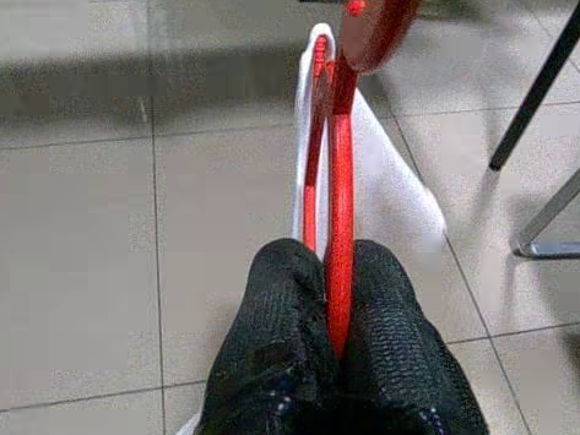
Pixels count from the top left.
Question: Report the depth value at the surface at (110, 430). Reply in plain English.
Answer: It's 29.3 inches away.

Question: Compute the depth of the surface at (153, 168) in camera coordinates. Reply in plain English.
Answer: Somewhere near 41.0 inches.

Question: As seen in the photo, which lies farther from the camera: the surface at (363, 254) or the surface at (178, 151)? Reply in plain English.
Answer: The surface at (178, 151) is deeper.

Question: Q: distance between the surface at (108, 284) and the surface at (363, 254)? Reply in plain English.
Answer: I'd say 34.6 inches.

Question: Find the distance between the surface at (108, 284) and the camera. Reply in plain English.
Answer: 34.7 inches or so.

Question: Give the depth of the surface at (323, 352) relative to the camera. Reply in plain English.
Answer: Close to 2.5 inches.

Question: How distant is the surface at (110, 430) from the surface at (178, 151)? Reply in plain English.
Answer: About 22.6 inches.

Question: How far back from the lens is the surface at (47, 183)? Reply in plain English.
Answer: The depth is 39.3 inches.

